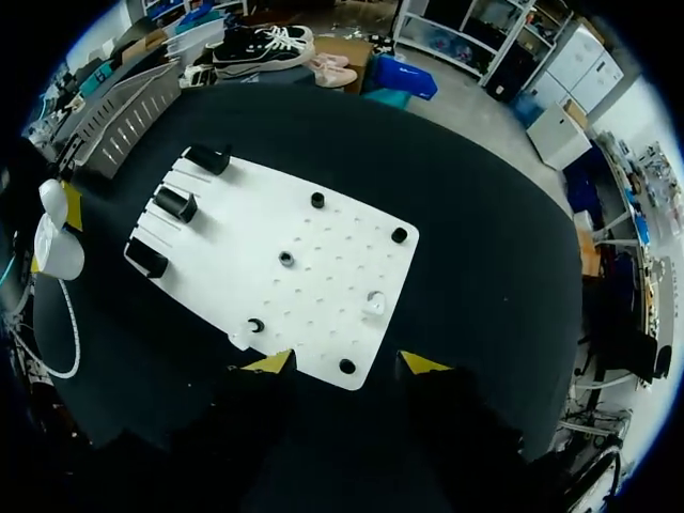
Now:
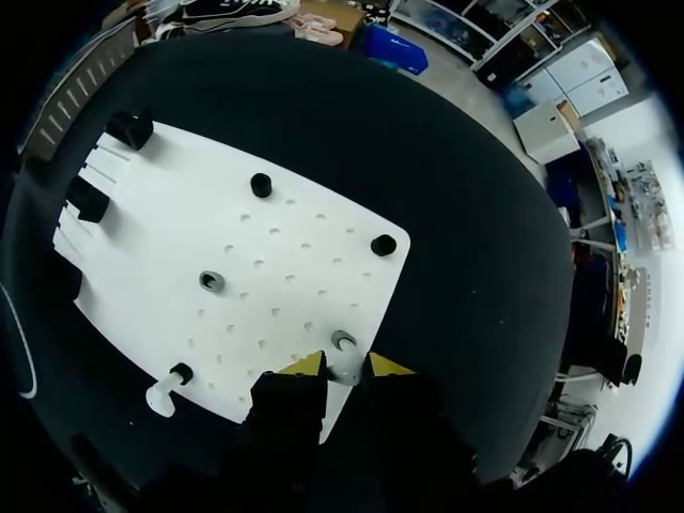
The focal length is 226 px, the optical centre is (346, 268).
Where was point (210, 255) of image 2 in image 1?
[282, 244]
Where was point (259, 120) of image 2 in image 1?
[308, 156]
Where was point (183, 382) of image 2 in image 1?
[256, 330]
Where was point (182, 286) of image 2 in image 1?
[259, 265]
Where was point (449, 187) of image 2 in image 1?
[448, 196]
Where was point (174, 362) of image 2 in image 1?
[249, 318]
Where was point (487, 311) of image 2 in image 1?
[490, 288]
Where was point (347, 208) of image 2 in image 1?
[374, 214]
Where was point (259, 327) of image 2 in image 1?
[317, 290]
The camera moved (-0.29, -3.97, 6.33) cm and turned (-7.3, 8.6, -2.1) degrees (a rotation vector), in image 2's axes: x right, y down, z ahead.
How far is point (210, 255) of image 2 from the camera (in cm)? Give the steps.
In image 1: (282, 244)
Lens distortion: too large to triangulate
Estimated depth ~ 11.2 cm
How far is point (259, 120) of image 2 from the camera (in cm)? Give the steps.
In image 1: (308, 156)
Lens distortion: too large to triangulate
Estimated depth ~ 13.2 cm
